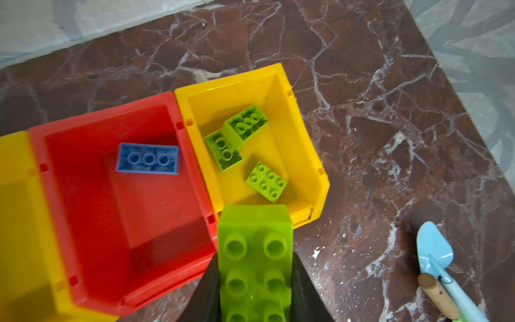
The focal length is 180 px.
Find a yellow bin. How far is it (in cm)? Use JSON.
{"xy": [212, 101], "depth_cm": 20.6}
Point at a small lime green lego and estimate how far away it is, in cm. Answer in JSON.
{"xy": [254, 228], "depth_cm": 7.2}
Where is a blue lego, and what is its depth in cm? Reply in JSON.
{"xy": [140, 158], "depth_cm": 21.3}
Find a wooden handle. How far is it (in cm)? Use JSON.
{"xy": [430, 284], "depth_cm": 24.9}
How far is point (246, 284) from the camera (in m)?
0.073
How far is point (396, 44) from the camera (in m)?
0.344
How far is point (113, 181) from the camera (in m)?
0.224
